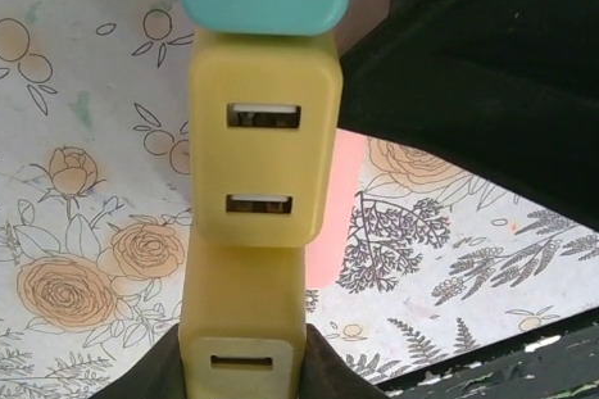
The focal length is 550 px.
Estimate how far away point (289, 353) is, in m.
0.110
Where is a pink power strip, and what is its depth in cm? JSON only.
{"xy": [350, 154], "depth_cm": 15.1}
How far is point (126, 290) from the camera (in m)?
0.218
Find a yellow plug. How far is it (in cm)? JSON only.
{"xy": [263, 77], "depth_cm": 8.7}
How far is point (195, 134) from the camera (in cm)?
9.5
